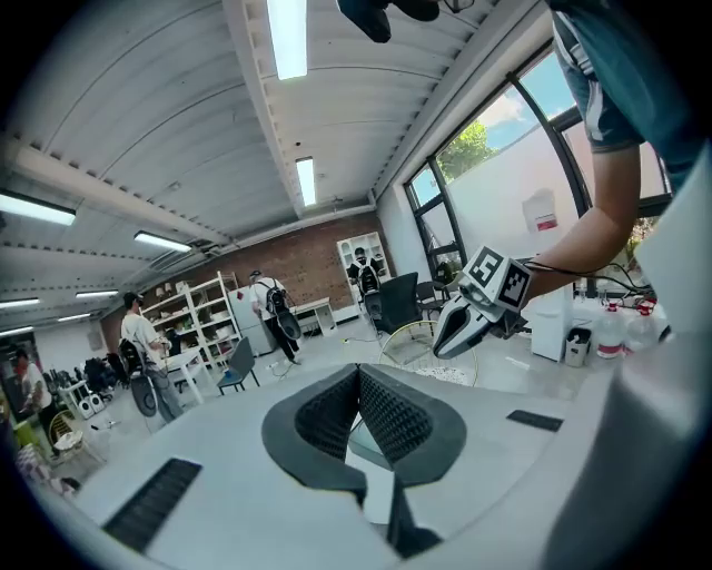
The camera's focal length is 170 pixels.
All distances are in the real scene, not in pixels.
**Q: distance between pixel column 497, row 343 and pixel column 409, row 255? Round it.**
269 cm

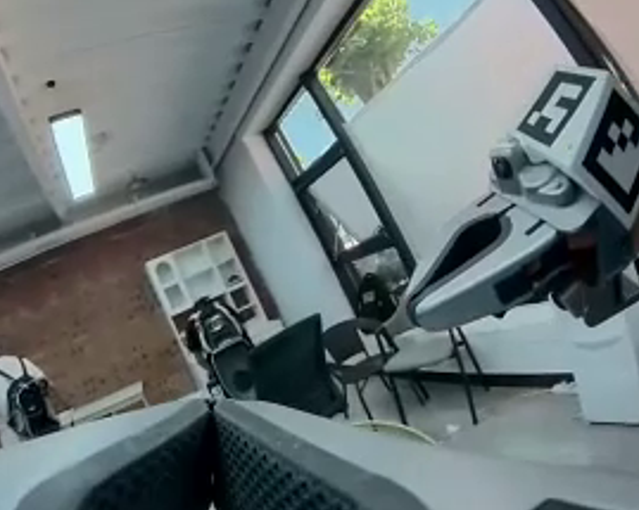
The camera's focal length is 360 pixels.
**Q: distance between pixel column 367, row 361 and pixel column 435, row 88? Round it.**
211 cm

